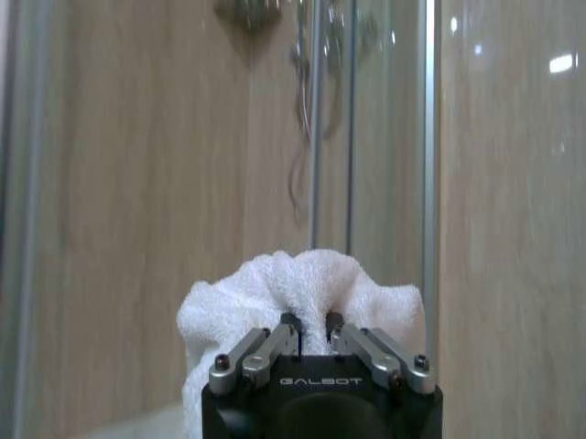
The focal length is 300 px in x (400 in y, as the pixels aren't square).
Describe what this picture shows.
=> A black and grey robot gripper holds a white cloth in front of a glass shower enclosure with wood-look walls.
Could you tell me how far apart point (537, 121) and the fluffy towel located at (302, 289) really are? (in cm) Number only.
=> 76.3
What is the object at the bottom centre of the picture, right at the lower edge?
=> It is a black robot gripper with grey metal fingers.
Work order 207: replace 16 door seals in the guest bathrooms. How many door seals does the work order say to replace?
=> The work order says to replace 16 door seals.
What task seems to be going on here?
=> Wiping shower glass
